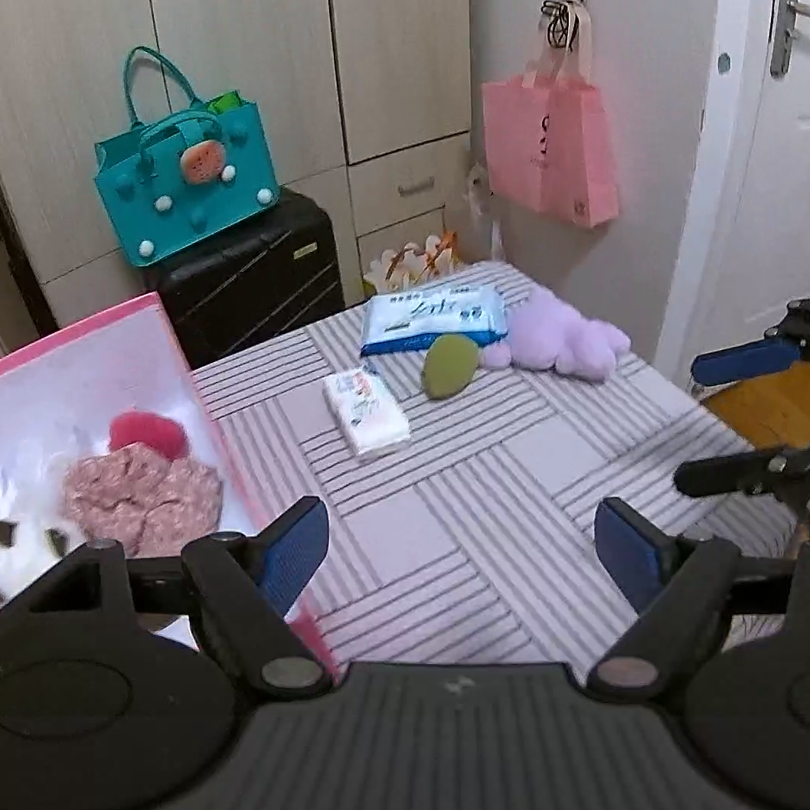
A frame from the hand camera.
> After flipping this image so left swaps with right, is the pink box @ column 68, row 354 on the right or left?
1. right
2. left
1.
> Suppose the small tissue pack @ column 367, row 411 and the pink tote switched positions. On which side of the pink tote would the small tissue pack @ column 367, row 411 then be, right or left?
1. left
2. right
2.
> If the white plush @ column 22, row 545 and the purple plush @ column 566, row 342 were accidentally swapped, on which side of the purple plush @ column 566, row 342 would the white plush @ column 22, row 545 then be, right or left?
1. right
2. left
1.
